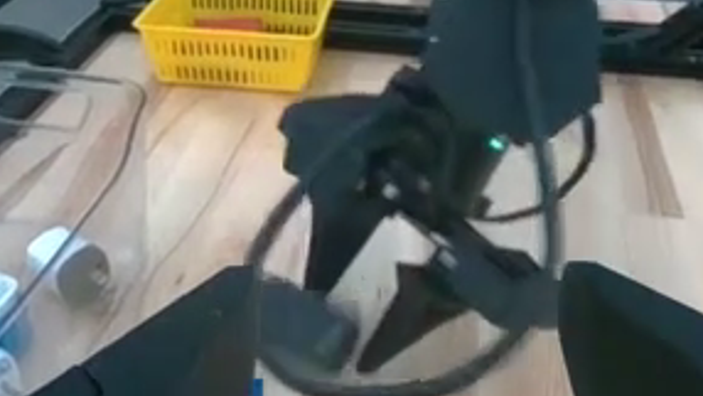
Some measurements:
Out of the surface at [205, 298] and the surface at [227, 220], closest to the camera is the surface at [205, 298].
The distance from the camera to the surface at [232, 247] is 50.0cm.
In camera coordinates, the surface at [406, 106] has a depth of 35.3cm.
